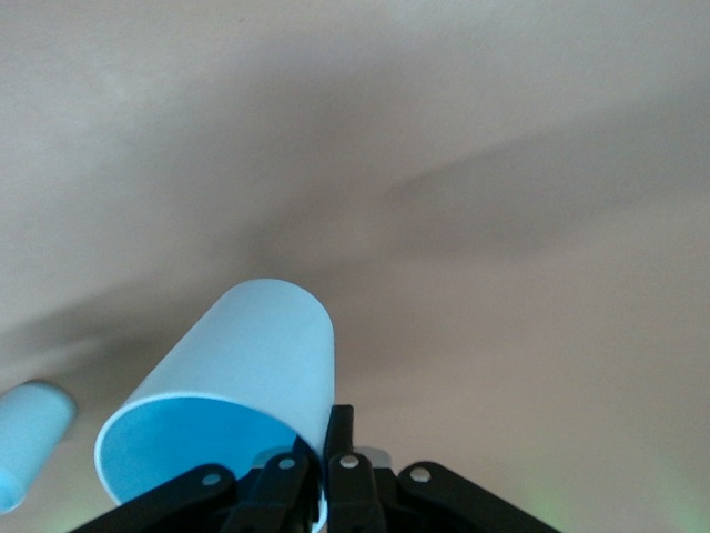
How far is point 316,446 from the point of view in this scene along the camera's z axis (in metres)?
0.128

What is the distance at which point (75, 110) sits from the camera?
0.252 metres

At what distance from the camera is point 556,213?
0.859 ft

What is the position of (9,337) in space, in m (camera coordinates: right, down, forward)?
(-0.291, 0.057, 0.355)

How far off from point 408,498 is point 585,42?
22.2 centimetres

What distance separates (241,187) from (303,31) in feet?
0.322

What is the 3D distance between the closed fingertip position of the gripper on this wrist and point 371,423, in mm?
232

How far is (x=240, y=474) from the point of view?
0.164 meters

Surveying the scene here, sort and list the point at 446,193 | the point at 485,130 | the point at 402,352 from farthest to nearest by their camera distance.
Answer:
the point at 402,352 → the point at 446,193 → the point at 485,130

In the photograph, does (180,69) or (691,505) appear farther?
(691,505)

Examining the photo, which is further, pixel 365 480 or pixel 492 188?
pixel 492 188

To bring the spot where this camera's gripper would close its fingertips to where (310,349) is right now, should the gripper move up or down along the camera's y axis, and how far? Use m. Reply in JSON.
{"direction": "up", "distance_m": 0.031}

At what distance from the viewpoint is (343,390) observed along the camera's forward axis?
361 millimetres

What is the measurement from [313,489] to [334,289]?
18.7 cm

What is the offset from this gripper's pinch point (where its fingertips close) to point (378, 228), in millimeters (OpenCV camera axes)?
(24, -86, 114)

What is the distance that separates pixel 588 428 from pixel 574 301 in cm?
14.0

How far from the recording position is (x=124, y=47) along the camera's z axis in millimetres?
230

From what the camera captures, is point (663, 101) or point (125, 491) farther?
point (663, 101)

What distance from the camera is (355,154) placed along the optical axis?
253 millimetres

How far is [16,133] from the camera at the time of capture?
262 millimetres

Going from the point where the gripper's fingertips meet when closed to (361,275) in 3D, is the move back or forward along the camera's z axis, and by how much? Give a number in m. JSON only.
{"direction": "forward", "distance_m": 0.135}

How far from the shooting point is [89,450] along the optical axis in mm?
431

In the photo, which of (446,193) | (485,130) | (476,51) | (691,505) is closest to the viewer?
(476,51)

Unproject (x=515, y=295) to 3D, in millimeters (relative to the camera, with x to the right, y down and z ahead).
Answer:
(109, 19, 298)

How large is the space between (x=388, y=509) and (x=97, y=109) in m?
0.265

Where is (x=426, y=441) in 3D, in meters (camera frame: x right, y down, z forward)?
(0.062, 0.157, 0.388)

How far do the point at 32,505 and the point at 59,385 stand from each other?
0.740 feet
